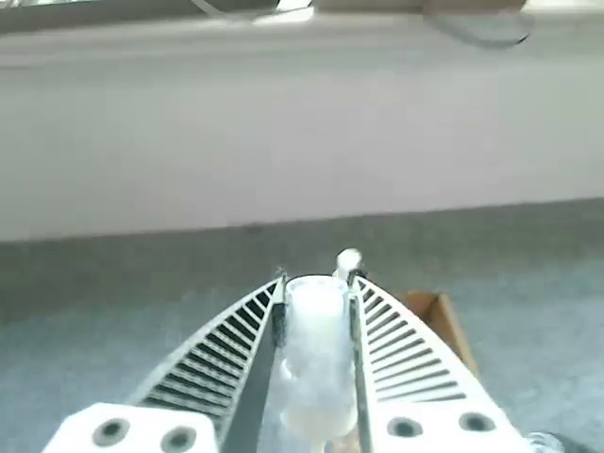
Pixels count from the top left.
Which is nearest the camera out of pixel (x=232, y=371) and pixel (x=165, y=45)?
Pixel (x=232, y=371).
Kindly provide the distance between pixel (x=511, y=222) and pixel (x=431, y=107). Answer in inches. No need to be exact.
8in.
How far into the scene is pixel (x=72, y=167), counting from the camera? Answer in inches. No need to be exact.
20in.
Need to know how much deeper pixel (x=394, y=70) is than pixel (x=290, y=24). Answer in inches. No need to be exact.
3in.
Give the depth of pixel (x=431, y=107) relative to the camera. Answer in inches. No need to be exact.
19in.
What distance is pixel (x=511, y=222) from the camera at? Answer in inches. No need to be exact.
23in.
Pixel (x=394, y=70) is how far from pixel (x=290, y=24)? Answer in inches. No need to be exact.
5in.
